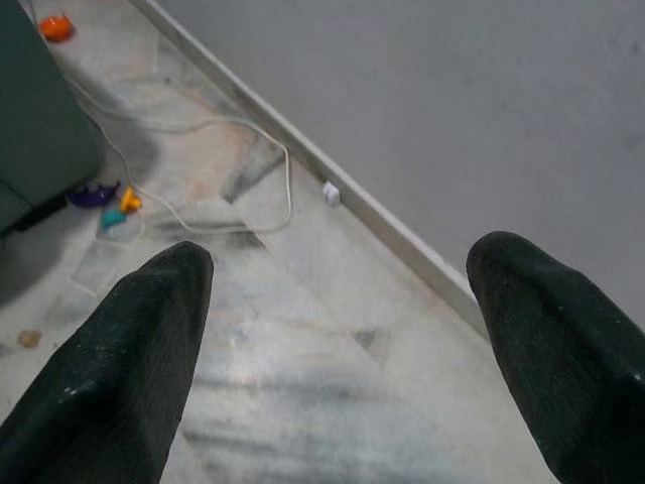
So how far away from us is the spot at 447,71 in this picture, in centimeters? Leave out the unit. 47.1
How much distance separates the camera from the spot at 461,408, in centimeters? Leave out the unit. 68.6
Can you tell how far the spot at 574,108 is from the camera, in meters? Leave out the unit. 0.381
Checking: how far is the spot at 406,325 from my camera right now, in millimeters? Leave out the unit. 757
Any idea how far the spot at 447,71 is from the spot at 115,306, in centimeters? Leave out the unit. 48.6
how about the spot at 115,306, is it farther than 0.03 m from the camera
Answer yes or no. Yes.
